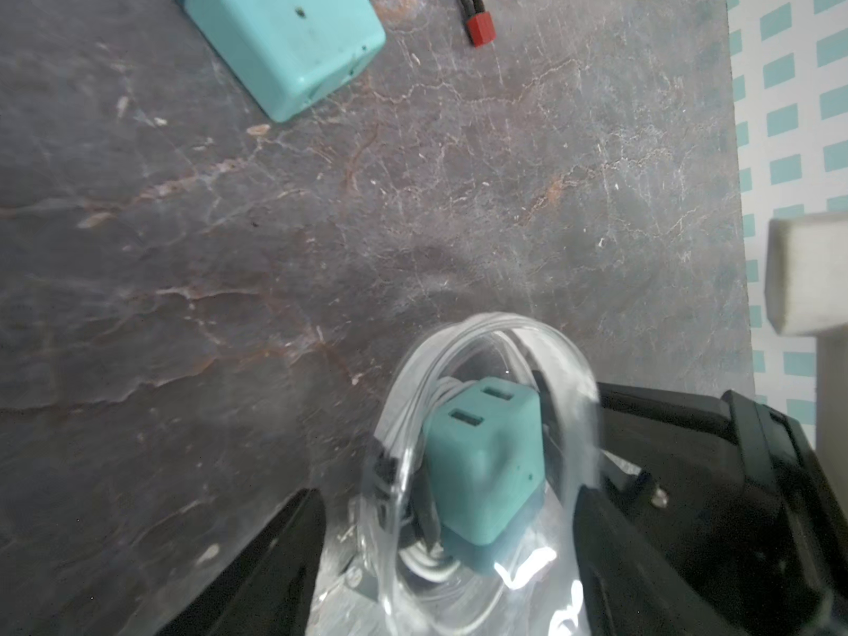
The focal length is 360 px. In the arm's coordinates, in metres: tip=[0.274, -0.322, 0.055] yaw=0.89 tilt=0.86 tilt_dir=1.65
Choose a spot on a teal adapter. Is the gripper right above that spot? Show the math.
Teal adapter: at (297, 47)
Where the gripper would land: (372, 469)
Error right in the picture ~ -0.037 m
Error up in the picture ~ 0.113 m
Picture right, in the arm's axes = (cos(yaw), sin(yaw)) = (cos(0.89), sin(0.89)) = (0.629, 0.777)
Picture up, in the arm's axes = (-sin(yaw), cos(yaw)) = (-0.777, 0.629)
Move = error right * picture right + error up * picture up = -0.037 * (0.629, 0.777) + 0.113 * (-0.777, 0.629) = (-0.111, 0.042) m
Goal = tip + move = (0.274, -0.322) + (-0.111, 0.042) = (0.163, -0.280) m
Distance to move = sqrt((-0.111)**2 + 0.042**2) = 0.119 m
Lined up (within 0.02 m)? 0.119 >= 0.02, so no
